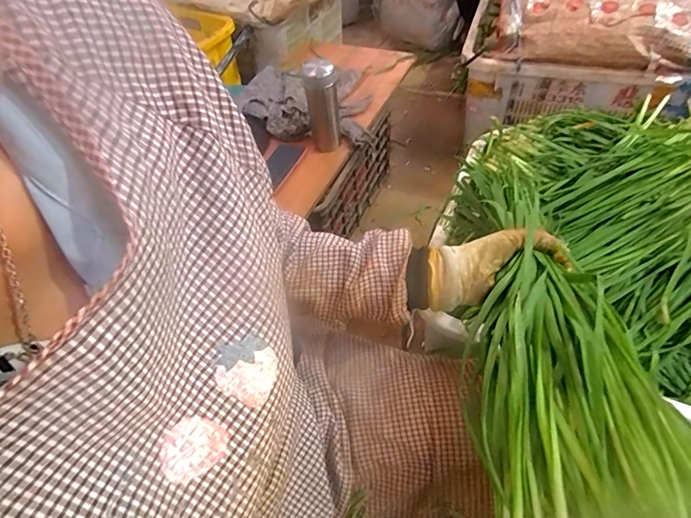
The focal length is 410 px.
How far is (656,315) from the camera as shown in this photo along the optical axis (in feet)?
1.891

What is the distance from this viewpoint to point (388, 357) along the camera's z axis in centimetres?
46.7

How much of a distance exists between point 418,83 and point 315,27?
480 mm

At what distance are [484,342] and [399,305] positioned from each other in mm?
85

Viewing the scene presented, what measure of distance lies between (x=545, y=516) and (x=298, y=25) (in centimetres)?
148.1

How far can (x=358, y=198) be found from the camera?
1.133 metres

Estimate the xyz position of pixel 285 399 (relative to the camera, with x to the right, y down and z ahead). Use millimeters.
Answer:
(-42, 98, 284)

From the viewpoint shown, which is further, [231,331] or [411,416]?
[411,416]

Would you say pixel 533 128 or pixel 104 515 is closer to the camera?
pixel 104 515

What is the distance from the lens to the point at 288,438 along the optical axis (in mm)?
367

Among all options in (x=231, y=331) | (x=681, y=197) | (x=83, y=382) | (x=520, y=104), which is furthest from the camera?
(x=520, y=104)

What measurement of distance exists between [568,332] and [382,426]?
19.7 centimetres

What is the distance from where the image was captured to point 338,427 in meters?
0.423

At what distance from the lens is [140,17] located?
212 millimetres

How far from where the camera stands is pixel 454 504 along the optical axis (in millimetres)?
397

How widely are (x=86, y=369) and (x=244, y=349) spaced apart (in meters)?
0.099

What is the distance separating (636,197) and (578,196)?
7.0 centimetres

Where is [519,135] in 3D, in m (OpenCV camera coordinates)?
(0.315, -0.224, 0.758)

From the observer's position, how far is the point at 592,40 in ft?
2.990

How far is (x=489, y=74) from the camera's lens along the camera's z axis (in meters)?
1.059

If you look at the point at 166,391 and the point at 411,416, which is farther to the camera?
the point at 411,416

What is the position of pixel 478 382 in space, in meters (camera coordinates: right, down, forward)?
(0.120, 0.113, 0.376)

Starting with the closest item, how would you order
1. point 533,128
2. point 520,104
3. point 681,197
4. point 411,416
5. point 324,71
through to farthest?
point 411,416 < point 681,197 < point 533,128 < point 324,71 < point 520,104
